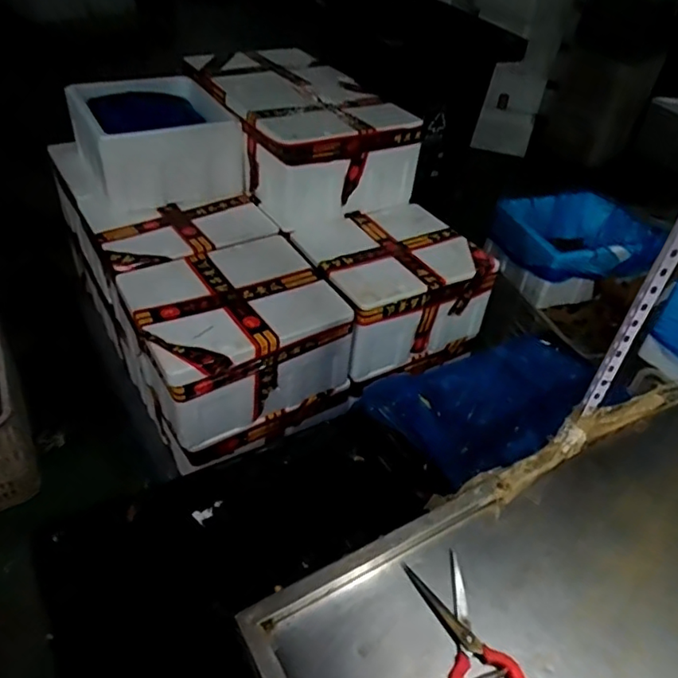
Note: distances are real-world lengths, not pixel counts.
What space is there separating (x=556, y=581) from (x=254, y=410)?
82.9cm

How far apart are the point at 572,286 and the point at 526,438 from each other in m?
0.896

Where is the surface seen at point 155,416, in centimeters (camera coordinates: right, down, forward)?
(-49.8, 21.1, 157.9)

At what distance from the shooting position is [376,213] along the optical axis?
5.688 feet

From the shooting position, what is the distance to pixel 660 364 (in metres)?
1.310

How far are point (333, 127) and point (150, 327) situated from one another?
73.5 cm

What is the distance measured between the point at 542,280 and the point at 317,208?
0.814 metres

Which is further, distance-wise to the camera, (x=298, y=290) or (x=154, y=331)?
(x=298, y=290)

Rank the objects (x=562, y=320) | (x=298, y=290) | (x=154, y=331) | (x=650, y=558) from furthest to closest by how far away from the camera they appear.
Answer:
1. (x=562, y=320)
2. (x=298, y=290)
3. (x=154, y=331)
4. (x=650, y=558)

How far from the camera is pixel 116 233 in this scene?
1568 millimetres

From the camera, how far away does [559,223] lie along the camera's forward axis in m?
2.110

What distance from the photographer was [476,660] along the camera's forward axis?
58.0 cm

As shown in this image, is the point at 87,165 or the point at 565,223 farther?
the point at 565,223

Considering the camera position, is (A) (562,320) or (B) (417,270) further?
(A) (562,320)

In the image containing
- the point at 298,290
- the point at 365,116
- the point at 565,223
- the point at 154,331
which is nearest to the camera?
the point at 154,331

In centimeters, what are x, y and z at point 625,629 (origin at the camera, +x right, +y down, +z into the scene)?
(30.8, 31.3, 62.6)

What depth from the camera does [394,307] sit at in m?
1.414

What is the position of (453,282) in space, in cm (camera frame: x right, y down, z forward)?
(28.9, -14.4, 147.0)

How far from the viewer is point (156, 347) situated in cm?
126.1

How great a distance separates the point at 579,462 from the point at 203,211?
125.0 cm

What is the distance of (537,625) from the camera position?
0.623m

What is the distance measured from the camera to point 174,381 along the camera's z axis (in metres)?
1.199

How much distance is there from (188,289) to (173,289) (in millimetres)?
37
